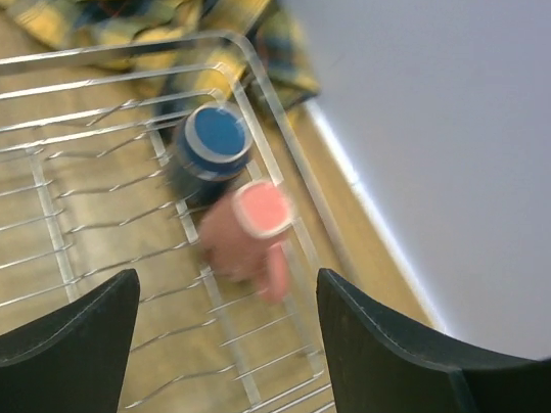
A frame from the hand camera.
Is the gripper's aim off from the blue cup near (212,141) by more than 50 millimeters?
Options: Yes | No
Yes
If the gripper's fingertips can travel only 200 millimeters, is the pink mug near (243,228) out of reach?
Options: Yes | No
No
